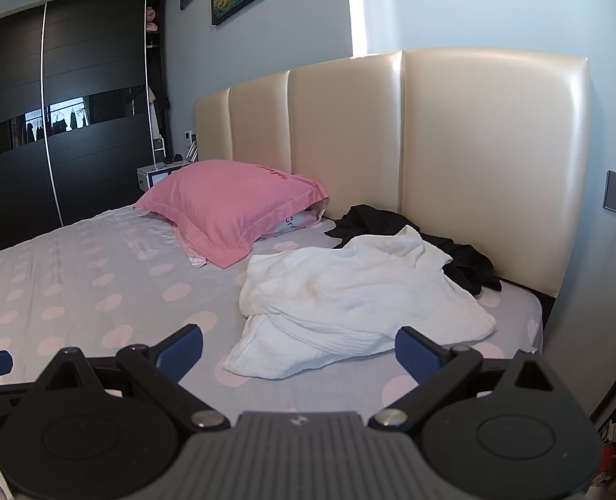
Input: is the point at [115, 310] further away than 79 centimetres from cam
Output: nope
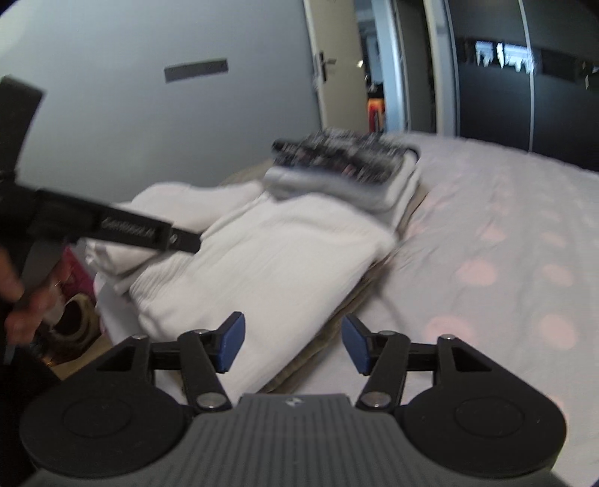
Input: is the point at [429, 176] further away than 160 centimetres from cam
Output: nope
